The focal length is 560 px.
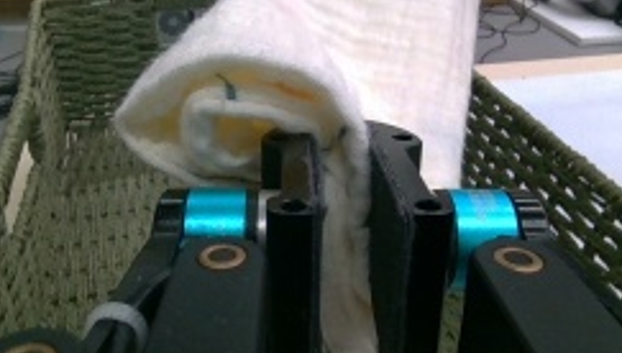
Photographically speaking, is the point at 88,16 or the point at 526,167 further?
the point at 88,16

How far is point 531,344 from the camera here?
58 millimetres

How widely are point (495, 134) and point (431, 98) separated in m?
0.166

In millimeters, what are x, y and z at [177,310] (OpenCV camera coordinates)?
(-15, 15, 61)

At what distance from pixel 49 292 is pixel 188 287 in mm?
285

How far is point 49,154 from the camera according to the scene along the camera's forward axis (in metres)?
0.351

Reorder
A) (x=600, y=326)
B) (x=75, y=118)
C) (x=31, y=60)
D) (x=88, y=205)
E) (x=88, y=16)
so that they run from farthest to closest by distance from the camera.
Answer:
(x=75, y=118) > (x=88, y=16) > (x=88, y=205) > (x=31, y=60) > (x=600, y=326)

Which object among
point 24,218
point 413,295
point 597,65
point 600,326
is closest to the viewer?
point 600,326

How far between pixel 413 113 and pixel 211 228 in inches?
3.29

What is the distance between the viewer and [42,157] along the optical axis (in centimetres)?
31.1

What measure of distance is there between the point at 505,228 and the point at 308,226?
1.13 inches

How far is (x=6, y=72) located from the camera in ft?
6.374

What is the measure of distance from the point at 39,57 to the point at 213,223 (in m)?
0.330

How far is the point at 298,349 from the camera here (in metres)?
0.082

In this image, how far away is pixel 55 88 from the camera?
0.409 metres

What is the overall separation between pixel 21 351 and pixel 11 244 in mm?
214

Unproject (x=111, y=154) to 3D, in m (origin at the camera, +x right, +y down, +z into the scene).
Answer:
(-0.156, -0.017, 0.427)

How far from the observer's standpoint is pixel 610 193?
24.4 centimetres

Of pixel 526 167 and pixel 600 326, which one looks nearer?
pixel 600 326

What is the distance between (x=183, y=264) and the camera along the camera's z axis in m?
0.068

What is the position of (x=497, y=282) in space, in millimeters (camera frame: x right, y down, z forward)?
(22, 12, 68)

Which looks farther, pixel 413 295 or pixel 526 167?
pixel 526 167

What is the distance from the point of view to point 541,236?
0.081 meters
